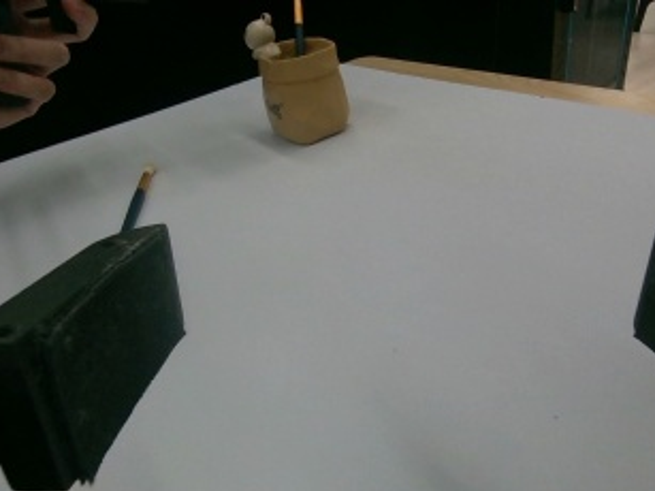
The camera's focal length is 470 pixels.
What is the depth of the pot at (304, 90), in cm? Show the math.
Physical span ≈ 7.1 cm
Edges: (265, 100), (342, 82)
Apparent span = √((342 − 265)² + (100 − 82)²) = 79 px
Distance = focal length × physical span / apparent span = 470 × 7.1 / 79 = 42.2 cm
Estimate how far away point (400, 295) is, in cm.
24.3
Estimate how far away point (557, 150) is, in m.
0.35
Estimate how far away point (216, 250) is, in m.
0.31
